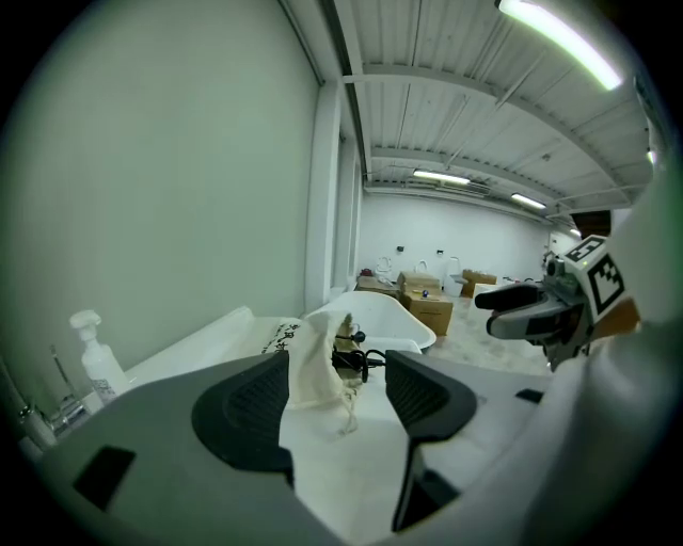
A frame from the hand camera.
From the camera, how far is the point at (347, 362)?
11.3 in.
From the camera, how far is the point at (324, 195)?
46.1 in.
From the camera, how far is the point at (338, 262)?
92.2 in.
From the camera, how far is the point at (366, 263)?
181.3 in.
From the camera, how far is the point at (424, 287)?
85.6 in.
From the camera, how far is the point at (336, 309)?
52.7 in.
